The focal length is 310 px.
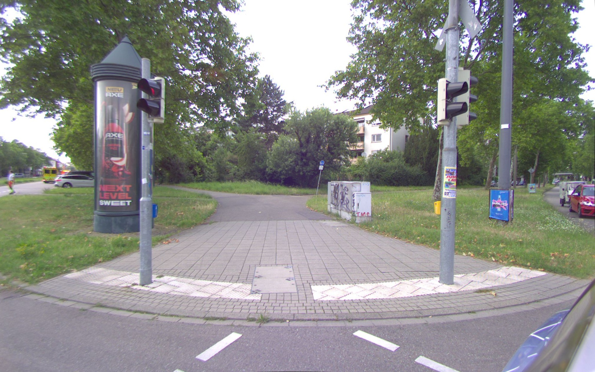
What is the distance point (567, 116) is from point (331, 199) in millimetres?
32758

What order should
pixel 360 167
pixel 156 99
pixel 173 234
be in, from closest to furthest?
1. pixel 156 99
2. pixel 173 234
3. pixel 360 167

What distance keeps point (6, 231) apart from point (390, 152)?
48.6 meters

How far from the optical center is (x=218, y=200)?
67.1 feet

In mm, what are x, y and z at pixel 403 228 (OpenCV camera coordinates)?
(3047, 1228, 8536)

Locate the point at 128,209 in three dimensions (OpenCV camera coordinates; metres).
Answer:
(-4.51, 0.72, 8.38)

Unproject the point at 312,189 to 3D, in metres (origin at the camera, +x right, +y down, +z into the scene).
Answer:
(1.82, 0.62, 29.46)

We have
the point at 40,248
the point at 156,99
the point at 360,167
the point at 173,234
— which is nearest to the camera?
the point at 156,99

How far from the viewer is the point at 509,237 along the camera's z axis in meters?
6.96

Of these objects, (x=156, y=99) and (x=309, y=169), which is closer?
(x=156, y=99)

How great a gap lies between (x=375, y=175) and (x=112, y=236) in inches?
1469

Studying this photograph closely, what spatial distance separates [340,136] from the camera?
3293cm

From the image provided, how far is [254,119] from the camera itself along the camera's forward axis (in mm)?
46788

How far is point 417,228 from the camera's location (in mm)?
8257

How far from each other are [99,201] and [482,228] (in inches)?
399

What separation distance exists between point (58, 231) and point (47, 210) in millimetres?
5561

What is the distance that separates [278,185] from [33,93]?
19.9 m

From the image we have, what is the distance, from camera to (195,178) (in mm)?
40814

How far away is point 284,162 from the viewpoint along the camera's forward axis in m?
31.7

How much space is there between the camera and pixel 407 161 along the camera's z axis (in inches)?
1949

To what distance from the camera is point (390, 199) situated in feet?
61.4

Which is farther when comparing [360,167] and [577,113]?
[360,167]

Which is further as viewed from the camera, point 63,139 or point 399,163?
point 399,163
